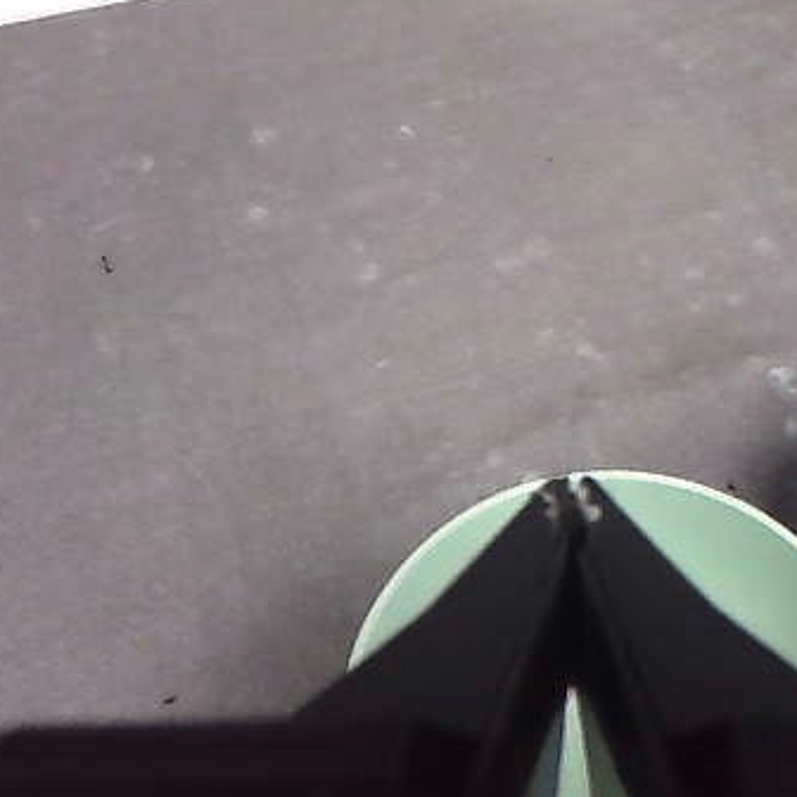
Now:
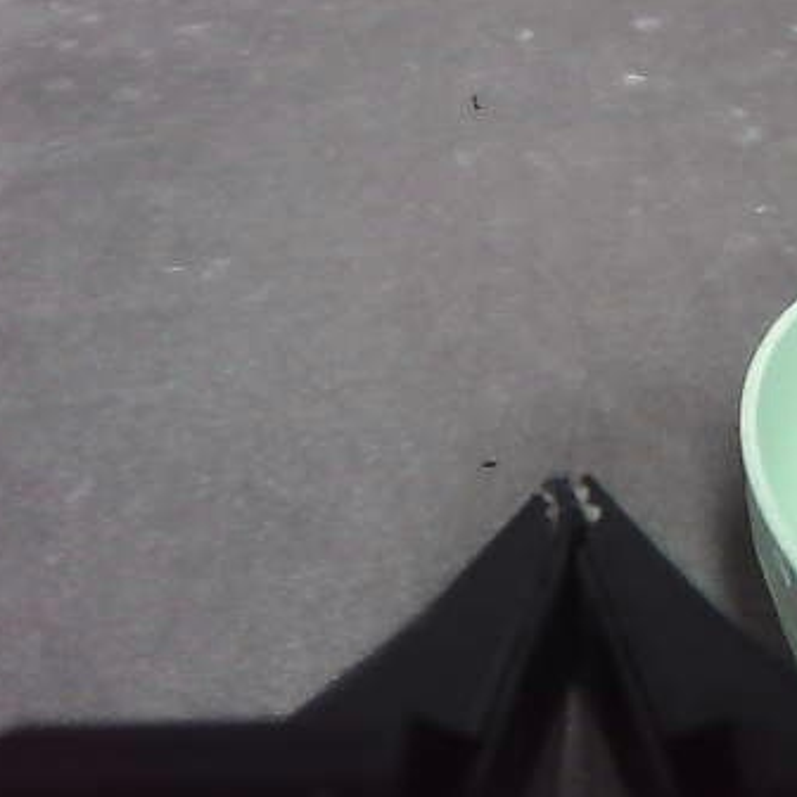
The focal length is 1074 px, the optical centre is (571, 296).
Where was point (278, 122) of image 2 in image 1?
out of view
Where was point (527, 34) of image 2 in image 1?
[148, 162]
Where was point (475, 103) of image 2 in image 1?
[106, 264]
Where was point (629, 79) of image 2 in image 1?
[254, 213]
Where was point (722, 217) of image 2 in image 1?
[349, 379]
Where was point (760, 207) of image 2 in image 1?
[381, 361]
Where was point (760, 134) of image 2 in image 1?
[377, 270]
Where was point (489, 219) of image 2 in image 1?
[138, 417]
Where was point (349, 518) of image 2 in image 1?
hidden
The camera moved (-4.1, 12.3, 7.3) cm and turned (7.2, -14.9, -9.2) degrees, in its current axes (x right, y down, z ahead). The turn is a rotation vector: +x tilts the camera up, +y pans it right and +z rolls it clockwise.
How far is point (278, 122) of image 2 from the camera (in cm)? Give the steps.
In image 1: out of view, so can't triangulate
Estimated depth ≈ 50.9 cm
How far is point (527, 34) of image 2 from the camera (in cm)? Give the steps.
In image 1: (148, 162)
Lens distortion: small
Corrected for the turn = (148, 162) rotated by (-7.2, 14.9, 9.2) degrees = (463, 262)
Shift in y = 262 − 34 = 228 px
Pixels from centre = 262 − 296 = -34 px
Depth = (focal length × move down − pixels from centre × move ahead) / shift = (1074 × 12.3 − (-34) × 7.3) / 228 = (13210.2 − (-248.2)) / 228 = 13458.4 / 228 = 59.0 cm
